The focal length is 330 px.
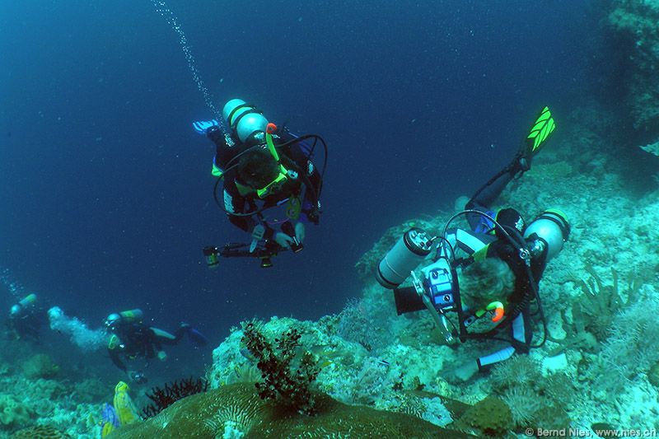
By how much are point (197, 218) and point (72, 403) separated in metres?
25.2

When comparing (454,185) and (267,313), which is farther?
(454,185)

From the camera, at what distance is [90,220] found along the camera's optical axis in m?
46.0

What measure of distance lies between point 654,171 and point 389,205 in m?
17.6

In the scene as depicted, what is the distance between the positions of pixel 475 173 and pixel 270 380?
25705mm

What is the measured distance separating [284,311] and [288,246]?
15.6 meters

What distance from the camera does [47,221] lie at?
5122 cm

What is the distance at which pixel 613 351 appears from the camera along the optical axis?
3.30 meters

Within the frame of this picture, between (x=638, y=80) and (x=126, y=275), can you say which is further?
(x=126, y=275)

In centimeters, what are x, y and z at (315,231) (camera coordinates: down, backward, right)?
(78, -2227, -98)

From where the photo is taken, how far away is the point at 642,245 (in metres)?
5.02

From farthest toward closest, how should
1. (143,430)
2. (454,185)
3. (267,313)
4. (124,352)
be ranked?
(454,185) → (267,313) → (124,352) → (143,430)

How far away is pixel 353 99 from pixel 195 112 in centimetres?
2116

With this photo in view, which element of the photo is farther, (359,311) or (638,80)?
(638,80)

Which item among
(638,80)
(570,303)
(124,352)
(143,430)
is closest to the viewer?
(143,430)

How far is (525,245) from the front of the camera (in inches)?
138

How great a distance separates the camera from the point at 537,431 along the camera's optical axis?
2.60 m

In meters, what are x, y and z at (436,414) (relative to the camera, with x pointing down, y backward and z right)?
(1.61, -2.70, 0.88)

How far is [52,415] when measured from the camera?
8.09 meters

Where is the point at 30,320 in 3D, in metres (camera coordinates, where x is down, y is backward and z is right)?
(4.22, -13.66, -12.46)

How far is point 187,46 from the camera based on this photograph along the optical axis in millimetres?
49469

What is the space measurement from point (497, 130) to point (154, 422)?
32296 mm

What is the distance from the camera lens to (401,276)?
426 centimetres
